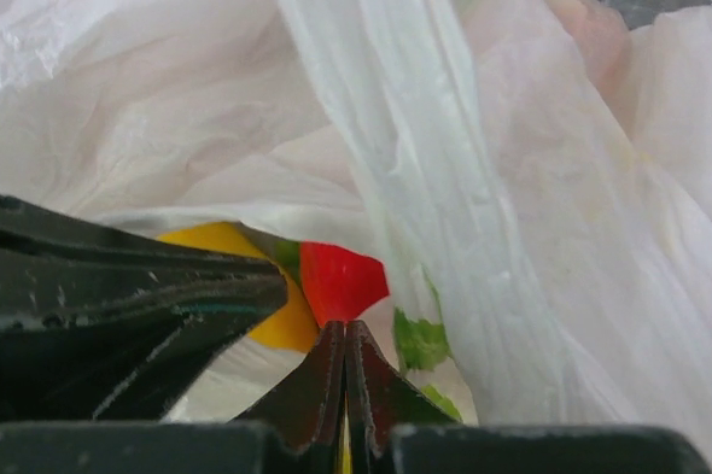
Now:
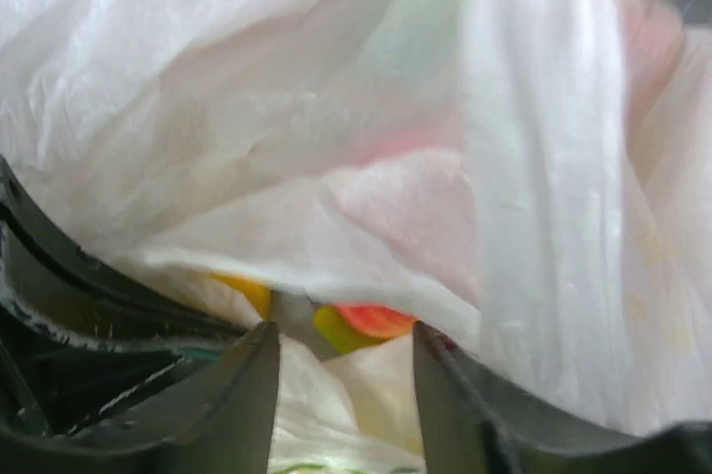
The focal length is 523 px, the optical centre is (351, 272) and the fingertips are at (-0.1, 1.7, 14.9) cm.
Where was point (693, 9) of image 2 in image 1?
[641, 9]
